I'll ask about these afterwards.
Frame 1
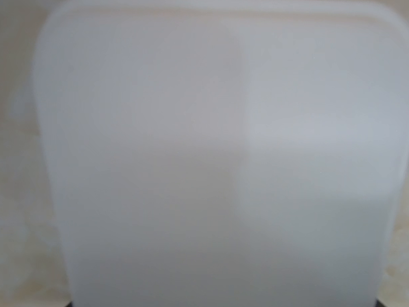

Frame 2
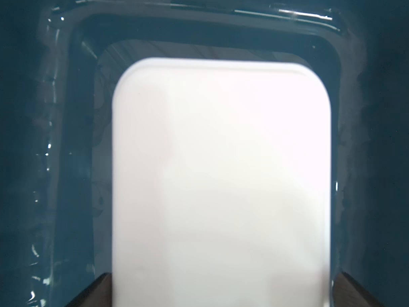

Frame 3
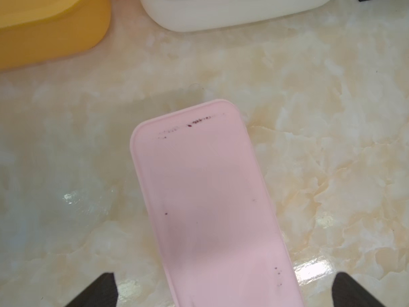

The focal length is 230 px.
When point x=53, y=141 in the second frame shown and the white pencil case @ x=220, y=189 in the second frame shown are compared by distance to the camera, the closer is the white pencil case @ x=220, y=189 in the second frame shown.
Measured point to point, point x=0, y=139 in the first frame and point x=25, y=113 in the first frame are 0.014 meters apart.
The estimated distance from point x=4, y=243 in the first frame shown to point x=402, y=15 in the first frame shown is 0.167 meters.
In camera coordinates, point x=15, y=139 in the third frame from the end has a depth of 0.089 meters.
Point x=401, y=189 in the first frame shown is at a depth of 0.078 meters.
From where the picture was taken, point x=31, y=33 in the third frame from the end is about 0.080 meters away.
